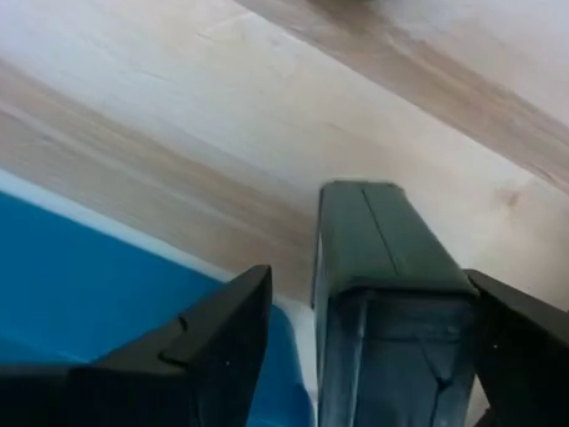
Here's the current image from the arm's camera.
Taking the dark block at (367,239) as the reference, how far behind it is point (530,54) in depth in mm?
I'd say 34 mm.

how about the blue plate at (41,289), is it farther than 300 mm from the camera
no

How far does point (326,338) lie from the point of view of this shot in mm?
Roughly 82 mm.

